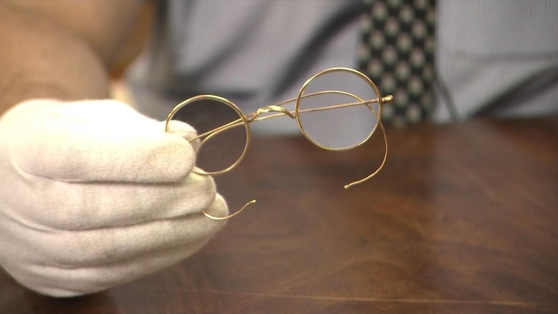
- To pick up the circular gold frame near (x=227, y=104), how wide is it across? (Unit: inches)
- Probably around 1.5 inches.
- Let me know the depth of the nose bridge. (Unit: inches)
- 13.8 inches from the camera.
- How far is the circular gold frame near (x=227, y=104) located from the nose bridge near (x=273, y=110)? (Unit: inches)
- It comes to 0.9 inches.
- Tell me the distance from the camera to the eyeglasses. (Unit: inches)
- Estimated at 15.8 inches.
